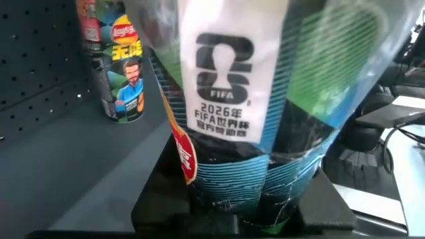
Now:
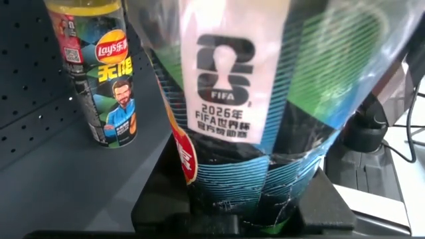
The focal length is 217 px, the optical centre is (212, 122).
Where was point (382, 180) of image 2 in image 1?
[379, 179]
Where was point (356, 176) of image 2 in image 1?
[354, 175]
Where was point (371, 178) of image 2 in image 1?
[368, 177]
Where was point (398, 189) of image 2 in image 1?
[394, 188]
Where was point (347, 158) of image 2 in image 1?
[345, 157]
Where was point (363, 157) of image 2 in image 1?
[360, 156]
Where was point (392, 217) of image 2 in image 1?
[385, 213]
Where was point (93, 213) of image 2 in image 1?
[99, 176]
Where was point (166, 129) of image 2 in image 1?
hidden
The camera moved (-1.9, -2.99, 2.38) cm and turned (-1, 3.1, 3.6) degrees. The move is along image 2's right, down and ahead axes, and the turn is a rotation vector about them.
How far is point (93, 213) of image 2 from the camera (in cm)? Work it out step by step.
Match in image 1: (99, 176)
Lens distortion: small
Without the rotation = (99, 176) rotated by (1, -3.1, -3.6) degrees = (88, 181)
Disparity in y = 181 - 213 = -32 px
Pixels from centre = 181 - 122 = 59 px
Depth = (focal length * move down - pixels from centre * move ahead) / disparity = (217 * (-2.99) - 59 * 2.38) / (-32) = (-648.83 - 140.42) / (-32) = -789.25 / (-32) = 24.7 cm
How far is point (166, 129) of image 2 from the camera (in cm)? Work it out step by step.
Match in image 1: hidden, so can't triangulate
Estimated depth: about 37.9 cm
